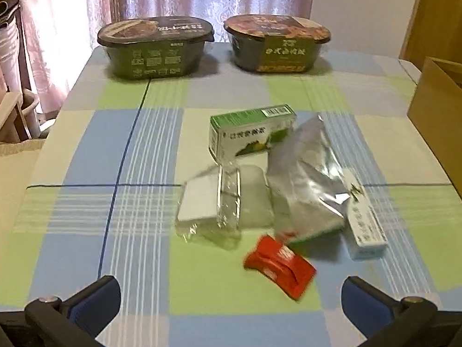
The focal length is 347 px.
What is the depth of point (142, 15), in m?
1.410
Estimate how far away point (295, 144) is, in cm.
40.4
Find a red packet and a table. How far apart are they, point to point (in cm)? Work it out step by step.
Red packet: pixel (279, 265), depth ≈ 33.5 cm
Table: pixel (128, 159), depth ≈ 45.3 cm
Difference in the image plane ≈ 22.1 cm
Depth difference = 45.3 − 33.5 = 11.8 cm
Distance = √(difference in the image plane² + depth difference²) = √(22.1² + 11.8²) = 25.1 cm
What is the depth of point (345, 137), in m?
0.527
